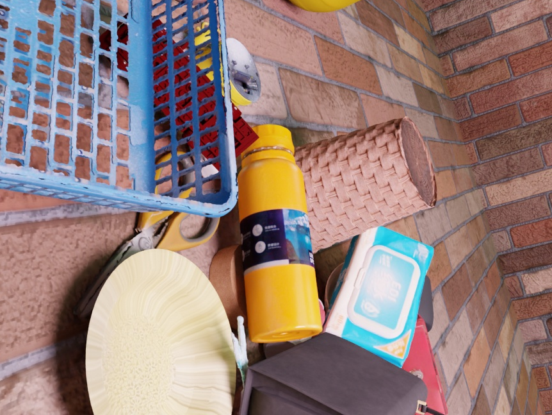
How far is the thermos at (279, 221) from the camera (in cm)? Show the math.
Edge pixels: (259, 124), (287, 342)
True size parallel to the image plane ≈ 24.2 cm
Size in the image = √((287 − 259)² + (342 − 124)²) = 220 px
Focal length ≈ 590 px
Depth = focal length × true size / size in the image = 590 × 24.2 / 220 = 64.9 cm
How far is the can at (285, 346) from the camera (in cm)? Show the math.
Edge pixels: (265, 358), (325, 310)
True size parallel to the image plane ≈ 9.2 cm
Size in the image = √((325 − 265)² + (358 − 310)²) = 77 px
Depth = focal length × true size / size in the image = 590 × 9.2 / 77 = 70.5 cm
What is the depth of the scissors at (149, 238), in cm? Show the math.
Edge pixels: (73, 312), (219, 219)
True size parallel to the image plane ≈ 16.0 cm
Size in the image = √((219 − 73)² + (312 − 219)²) = 173 px
Depth = focal length × true size / size in the image = 590 × 16.0 / 173 = 54.6 cm
